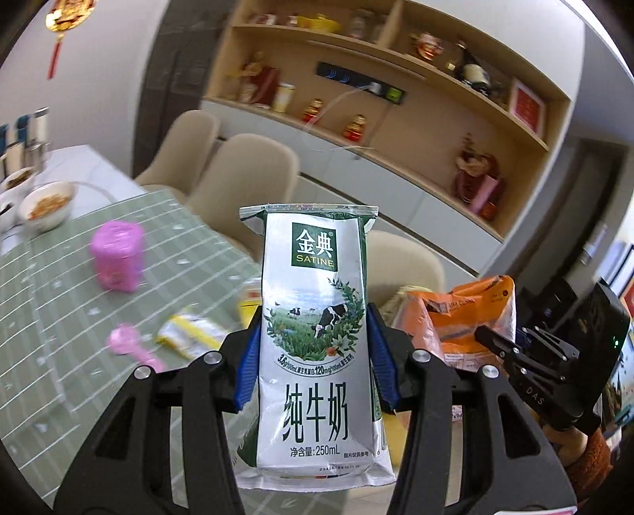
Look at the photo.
How much more distant from the viewpoint is the spot at x=463, y=125 than the spot at x=313, y=435 in cm? Round it.
Answer: Around 83cm, I think.
I'm wondering how far the spot at x=353, y=272 is from the spot at x=204, y=387. Give it in cm. Round it.
Answer: Roughly 8cm.
How long would a straight line from the spot at x=151, y=166 to the spot at x=463, y=125 be in cm? Round it.
Answer: Looks like 169cm.
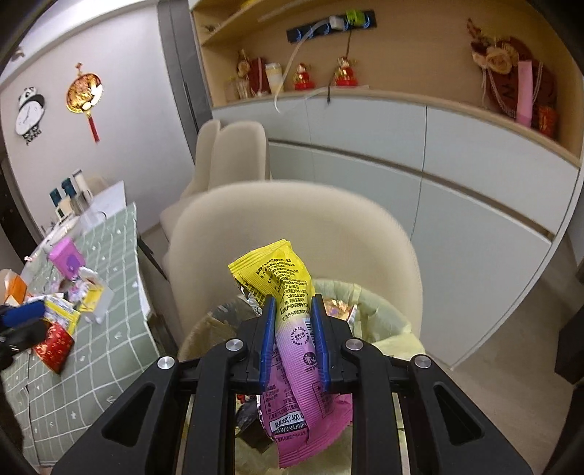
How much more distant from the viewpoint is the spot at x=457, y=216 than the spot at x=385, y=224 in cm? Round it.
Answer: Around 26cm, I think.
I'm wondering how far the spot at x=155, y=225 is from the spot at x=457, y=216. Give it in cm. Round it.
Answer: Roughly 247cm.
How long would a straight line from the spot at x=373, y=270 to the spot at x=385, y=224 be in cm? Round it.
Answer: Looks like 5cm.
